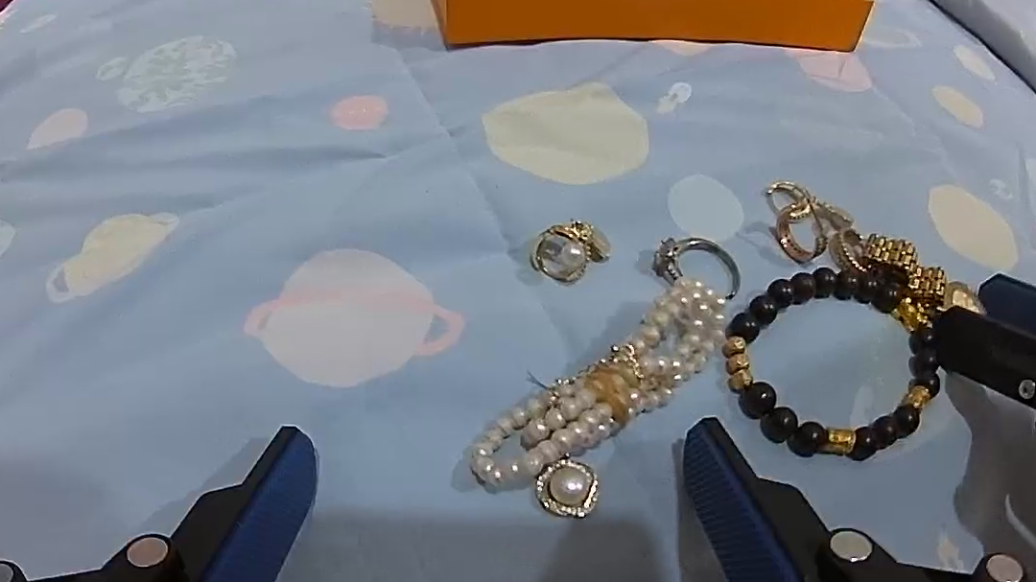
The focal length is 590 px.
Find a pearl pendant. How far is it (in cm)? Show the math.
Location: (569, 486)
Opposite edges: (534, 488), (598, 488)
Span in the image = 598 - 534 = 64 px
True span: about 1.4 cm
Distance = focal length * true span / span in the image = 590 * 1.4 / 64 = 12.9 cm
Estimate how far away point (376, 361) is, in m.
0.134
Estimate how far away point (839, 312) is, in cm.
14.7
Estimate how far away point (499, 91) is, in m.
0.198
